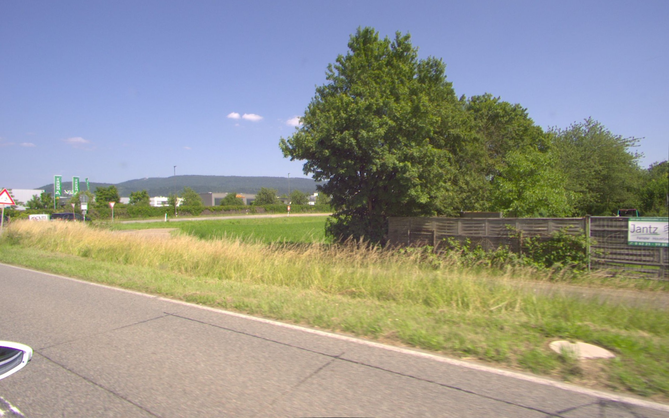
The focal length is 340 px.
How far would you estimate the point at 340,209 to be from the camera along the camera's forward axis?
1551cm

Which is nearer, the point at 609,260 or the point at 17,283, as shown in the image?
the point at 17,283

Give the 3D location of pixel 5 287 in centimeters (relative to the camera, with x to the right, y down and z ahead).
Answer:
(-692, 145, 718)

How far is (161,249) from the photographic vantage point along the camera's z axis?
35.6 ft

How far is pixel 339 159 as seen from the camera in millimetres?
12171

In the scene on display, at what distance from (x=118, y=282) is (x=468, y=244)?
37.4 feet

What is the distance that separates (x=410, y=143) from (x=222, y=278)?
7895mm

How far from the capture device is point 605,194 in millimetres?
46684

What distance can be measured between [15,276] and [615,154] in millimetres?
56176

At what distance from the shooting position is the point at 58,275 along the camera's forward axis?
873 cm

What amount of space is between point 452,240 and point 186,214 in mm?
68914

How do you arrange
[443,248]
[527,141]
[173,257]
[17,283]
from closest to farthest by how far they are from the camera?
[17,283], [173,257], [443,248], [527,141]

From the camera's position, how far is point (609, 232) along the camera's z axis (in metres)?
10.9

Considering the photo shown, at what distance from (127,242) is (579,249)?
1597 centimetres

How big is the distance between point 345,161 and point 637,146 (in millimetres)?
48225

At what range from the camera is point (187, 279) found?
790 cm

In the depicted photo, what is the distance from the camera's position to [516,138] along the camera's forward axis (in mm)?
26731

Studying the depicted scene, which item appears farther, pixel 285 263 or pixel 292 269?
pixel 292 269

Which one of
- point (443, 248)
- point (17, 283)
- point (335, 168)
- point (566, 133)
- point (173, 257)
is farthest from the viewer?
point (566, 133)

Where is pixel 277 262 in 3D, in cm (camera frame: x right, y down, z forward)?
(-145, 114, 858)

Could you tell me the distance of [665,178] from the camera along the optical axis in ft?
141

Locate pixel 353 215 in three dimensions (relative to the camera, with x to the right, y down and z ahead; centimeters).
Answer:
(85, 0, 1551)

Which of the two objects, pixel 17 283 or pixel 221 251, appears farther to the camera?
pixel 221 251
